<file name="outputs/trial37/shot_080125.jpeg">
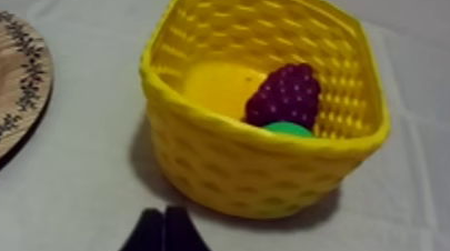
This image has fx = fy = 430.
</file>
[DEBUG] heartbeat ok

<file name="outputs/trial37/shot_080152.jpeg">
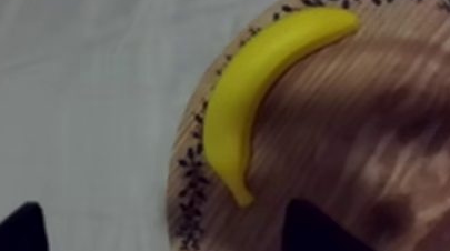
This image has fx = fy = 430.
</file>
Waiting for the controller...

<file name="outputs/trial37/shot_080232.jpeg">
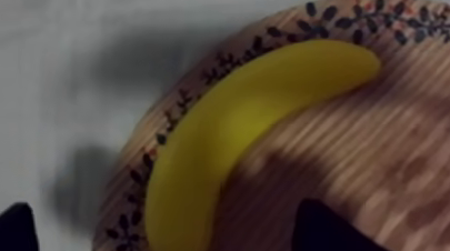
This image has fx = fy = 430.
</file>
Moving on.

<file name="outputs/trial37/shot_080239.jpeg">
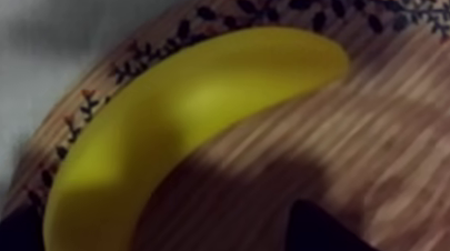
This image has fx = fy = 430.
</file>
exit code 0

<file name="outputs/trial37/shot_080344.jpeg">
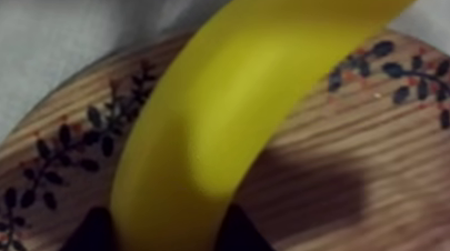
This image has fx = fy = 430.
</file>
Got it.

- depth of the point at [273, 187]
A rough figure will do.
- From the look of it, the point at [273, 187] is 16 cm from the camera.
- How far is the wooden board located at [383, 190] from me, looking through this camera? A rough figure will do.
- The distance between the lens and the wooden board located at [383, 190] is 16 cm.
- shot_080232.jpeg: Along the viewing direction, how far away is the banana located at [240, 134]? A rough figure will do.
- The banana located at [240, 134] has a depth from the camera of 19 cm.
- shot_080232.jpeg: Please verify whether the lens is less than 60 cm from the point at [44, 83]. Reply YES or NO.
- YES.
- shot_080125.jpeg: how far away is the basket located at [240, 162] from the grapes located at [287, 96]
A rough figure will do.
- The distance separating the grapes located at [287, 96] and the basket located at [240, 162] is roughly 13 cm.
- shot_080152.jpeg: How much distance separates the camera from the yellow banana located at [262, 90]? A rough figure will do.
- The camera depth at the yellow banana located at [262, 90] is 28 cm.
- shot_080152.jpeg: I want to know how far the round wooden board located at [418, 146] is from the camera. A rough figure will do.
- The round wooden board located at [418, 146] lies at roughly 26 cm from the camera.
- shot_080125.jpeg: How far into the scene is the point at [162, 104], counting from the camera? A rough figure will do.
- The camera is separated from the point at [162, 104] by 26 cm.
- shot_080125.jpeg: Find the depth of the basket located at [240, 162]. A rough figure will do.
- From the lens, the basket located at [240, 162] is about 27 cm away.
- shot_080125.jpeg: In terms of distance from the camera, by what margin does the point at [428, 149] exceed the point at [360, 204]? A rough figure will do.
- Along the depth axis, the point at [428, 149] lies beyond the point at [360, 204] by 8 cm.
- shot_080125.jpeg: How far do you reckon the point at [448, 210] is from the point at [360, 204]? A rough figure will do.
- The distance from the point at [448, 210] to the point at [360, 204] is 11 cm.
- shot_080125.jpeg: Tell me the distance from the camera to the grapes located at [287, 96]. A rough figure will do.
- The grapes located at [287, 96] lie at roughly 38 cm from the camera.
